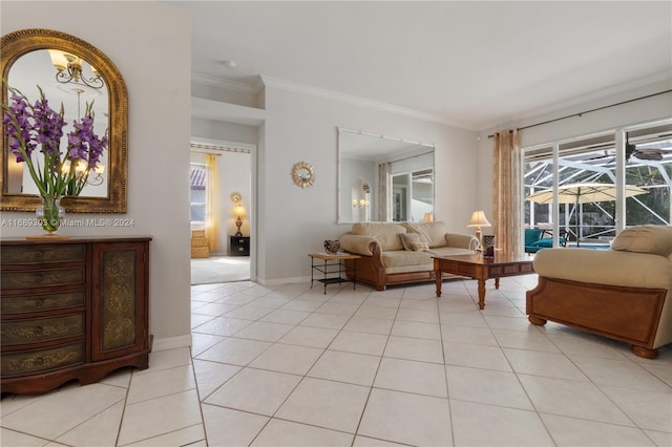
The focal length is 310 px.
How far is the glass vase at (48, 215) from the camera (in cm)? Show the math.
Opposite edges: (50, 197), (51, 235)
True span ~ 22.8 cm
Span in the image = sqrt((51 - 50)**2 + (235 - 197)**2) = 38 px
Distance from the camera = focal length * true span / span in the image = 310 * 22.8 / 38 = 186.0 cm
